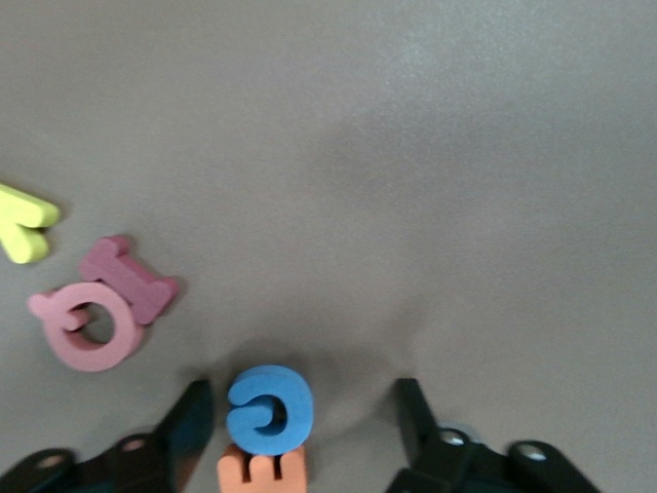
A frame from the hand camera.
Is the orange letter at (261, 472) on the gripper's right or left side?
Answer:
Left
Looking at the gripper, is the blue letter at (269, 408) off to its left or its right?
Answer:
Left
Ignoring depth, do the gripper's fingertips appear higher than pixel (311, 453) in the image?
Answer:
Yes
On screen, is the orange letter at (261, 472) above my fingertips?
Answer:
No
